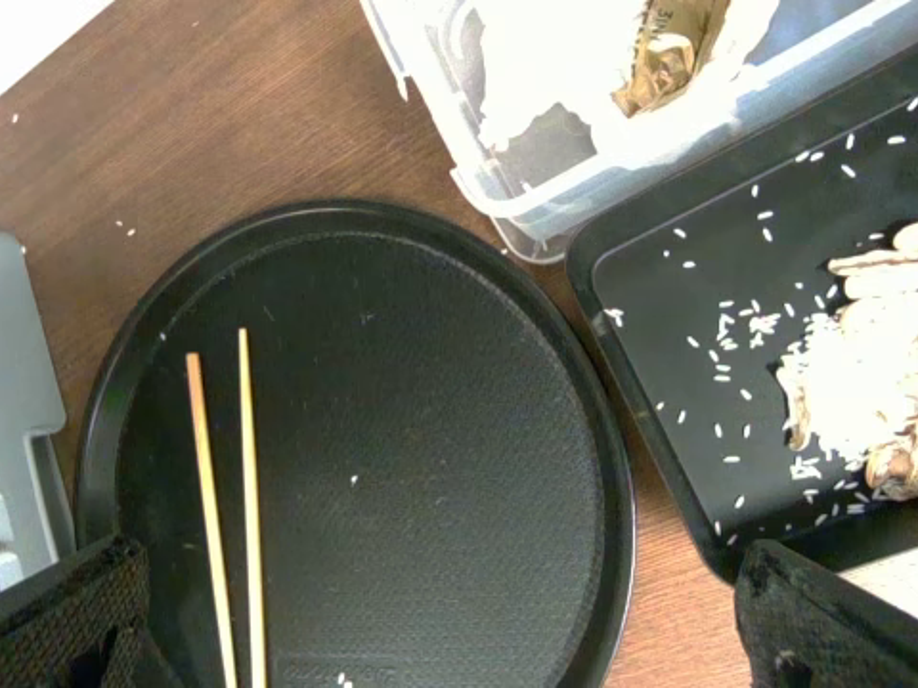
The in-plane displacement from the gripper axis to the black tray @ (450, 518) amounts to 0.005 meters to the right and 0.166 meters down.
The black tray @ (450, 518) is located 0.265 meters from the end effector's fingertips.
